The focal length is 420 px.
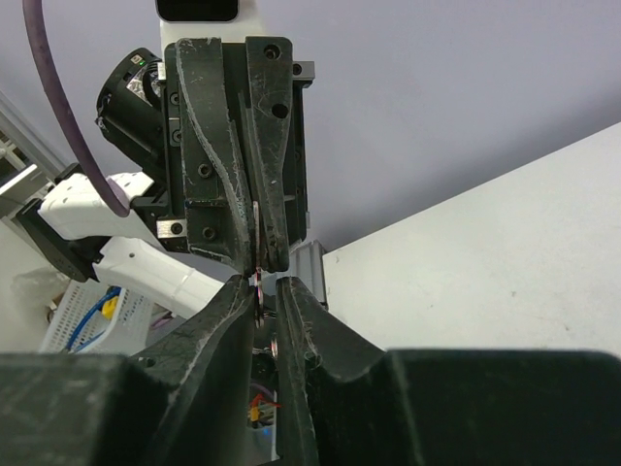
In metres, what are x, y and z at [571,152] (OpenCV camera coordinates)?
(0.385, -0.119, 0.654)

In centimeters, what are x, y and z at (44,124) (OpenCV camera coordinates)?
(-42.6, -17.3, 63.4)

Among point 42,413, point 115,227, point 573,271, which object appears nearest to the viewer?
point 42,413

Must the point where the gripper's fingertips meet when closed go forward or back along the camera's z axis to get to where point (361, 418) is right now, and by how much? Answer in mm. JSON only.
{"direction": "back", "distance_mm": 101}

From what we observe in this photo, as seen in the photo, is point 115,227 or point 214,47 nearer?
point 214,47

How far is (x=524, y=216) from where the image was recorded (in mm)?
609

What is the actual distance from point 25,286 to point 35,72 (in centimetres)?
222.3

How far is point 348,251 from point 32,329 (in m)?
2.383

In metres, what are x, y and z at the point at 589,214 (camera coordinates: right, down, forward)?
(0.350, -0.024, 0.560)

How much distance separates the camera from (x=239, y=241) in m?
0.149

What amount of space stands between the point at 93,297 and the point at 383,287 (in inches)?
28.48

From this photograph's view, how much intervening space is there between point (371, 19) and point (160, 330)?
2.214 feet

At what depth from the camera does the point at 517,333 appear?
19.21 inches

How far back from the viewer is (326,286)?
70.7 centimetres

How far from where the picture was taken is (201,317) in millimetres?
100

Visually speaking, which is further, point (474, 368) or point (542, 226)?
point (542, 226)

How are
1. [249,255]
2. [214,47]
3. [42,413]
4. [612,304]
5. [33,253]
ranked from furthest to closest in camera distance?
[33,253] → [612,304] → [214,47] → [249,255] → [42,413]

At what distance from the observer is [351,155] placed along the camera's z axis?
70.5 centimetres

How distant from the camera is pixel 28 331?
7.550 ft

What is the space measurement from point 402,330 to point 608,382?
55.4cm

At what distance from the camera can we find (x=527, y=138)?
70.1 cm

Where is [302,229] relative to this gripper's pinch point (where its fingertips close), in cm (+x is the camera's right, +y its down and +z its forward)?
(1.2, -2.0, 7.5)

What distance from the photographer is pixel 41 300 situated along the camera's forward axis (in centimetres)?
242.1

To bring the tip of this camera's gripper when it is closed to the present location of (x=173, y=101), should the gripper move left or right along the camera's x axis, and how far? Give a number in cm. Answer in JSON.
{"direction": "left", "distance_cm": 5.0}

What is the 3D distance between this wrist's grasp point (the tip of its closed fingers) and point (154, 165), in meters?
0.183

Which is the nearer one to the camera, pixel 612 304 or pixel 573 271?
pixel 612 304

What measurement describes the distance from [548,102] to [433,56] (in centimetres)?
19.9
